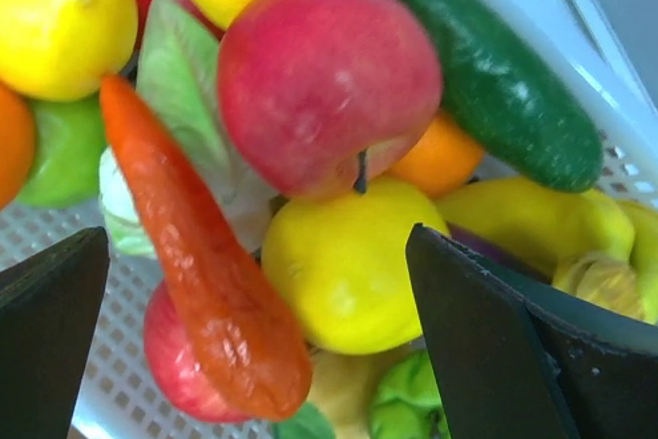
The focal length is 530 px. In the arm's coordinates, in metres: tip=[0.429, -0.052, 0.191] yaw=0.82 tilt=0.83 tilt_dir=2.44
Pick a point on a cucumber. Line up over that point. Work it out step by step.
Cucumber: pixel (463, 47)
Spot straight below the gripper: (267, 205)
Error right in the picture ~ 0.074 m
Error up in the picture ~ 0.063 m
Picture right, in the arm's axes = (cos(yaw), sin(yaw)) = (cos(0.82), sin(0.82)) = (0.682, 0.731)
Picture up, in the arm's axes = (-sin(yaw), cos(yaw)) = (-0.731, 0.682)
Move = error right * picture right + error up * picture up = 0.074 * (0.682, 0.731) + 0.063 * (-0.731, 0.682) = (0.004, 0.097) m
Goal = tip + move = (0.429, -0.052) + (0.004, 0.097) = (0.433, 0.045) m
Distance to move = sqrt(0.004**2 + 0.097**2) = 0.097 m
Lined up to begin with (within 0.02 m)? 0.097 >= 0.02, so no
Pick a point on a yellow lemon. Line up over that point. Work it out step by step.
Yellow lemon: pixel (344, 266)
Spot straight below the gripper: (267, 205)
Error right in the picture ~ 0.030 m
Error up in the picture ~ -0.019 m
Picture right, in the arm's axes = (cos(yaw), sin(yaw)) = (cos(0.82), sin(0.82)) = (0.682, 0.731)
Picture up, in the arm's axes = (-sin(yaw), cos(yaw)) = (-0.731, 0.682)
Move = error right * picture right + error up * picture up = 0.030 * (0.682, 0.731) + (-0.019) * (-0.731, 0.682) = (0.034, 0.009) m
Goal = tip + move = (0.429, -0.052) + (0.034, 0.009) = (0.463, -0.043) m
Distance to move = sqrt(0.034**2 + 0.009**2) = 0.035 m
Lined up to begin with (within 0.02 m)? 0.035 >= 0.02, so no
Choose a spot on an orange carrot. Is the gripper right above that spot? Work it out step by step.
Orange carrot: pixel (205, 260)
Spot straight below the gripper: (267, 205)
Error right in the picture ~ -0.020 m
Error up in the picture ~ -0.015 m
Picture right, in the arm's axes = (cos(yaw), sin(yaw)) = (cos(0.82), sin(0.82)) = (0.682, 0.731)
Picture up, in the arm's axes = (-sin(yaw), cos(yaw)) = (-0.731, 0.682)
Move = error right * picture right + error up * picture up = -0.020 * (0.682, 0.731) + (-0.015) * (-0.731, 0.682) = (-0.003, -0.025) m
Goal = tip + move = (0.429, -0.052) + (-0.003, -0.025) = (0.426, -0.077) m
Distance to move = sqrt((-0.003)**2 + (-0.025)**2) = 0.025 m
Lined up (within 0.02 m)? 0.025 >= 0.02, so no
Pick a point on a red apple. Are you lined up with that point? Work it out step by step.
Red apple: pixel (330, 81)
Spot straight below the gripper: (267, 205)
Error right in the picture ~ 0.022 m
Error up in the picture ~ 0.044 m
Picture right, in the arm's axes = (cos(yaw), sin(yaw)) = (cos(0.82), sin(0.82)) = (0.682, 0.731)
Picture up, in the arm's axes = (-sin(yaw), cos(yaw)) = (-0.731, 0.682)
Move = error right * picture right + error up * picture up = 0.022 * (0.682, 0.731) + 0.044 * (-0.731, 0.682) = (-0.017, 0.046) m
Goal = tip + move = (0.429, -0.052) + (-0.017, 0.046) = (0.412, -0.006) m
Distance to move = sqrt((-0.017)**2 + 0.046**2) = 0.049 m
Lined up (within 0.02 m)? 0.049 >= 0.02, so no
